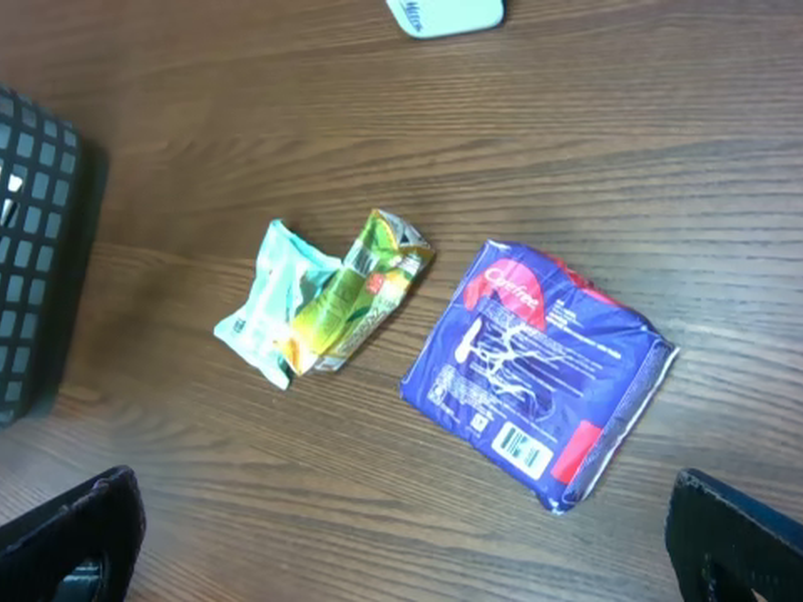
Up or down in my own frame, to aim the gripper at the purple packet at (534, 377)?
down
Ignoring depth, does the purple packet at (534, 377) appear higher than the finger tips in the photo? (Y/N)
Y.
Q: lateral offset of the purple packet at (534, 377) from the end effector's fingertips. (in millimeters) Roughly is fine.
77 right
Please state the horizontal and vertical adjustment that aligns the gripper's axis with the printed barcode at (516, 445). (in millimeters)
66 right and 139 down
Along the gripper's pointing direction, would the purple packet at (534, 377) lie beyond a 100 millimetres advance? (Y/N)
Y.
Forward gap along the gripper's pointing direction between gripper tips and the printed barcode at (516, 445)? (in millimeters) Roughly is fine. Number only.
181
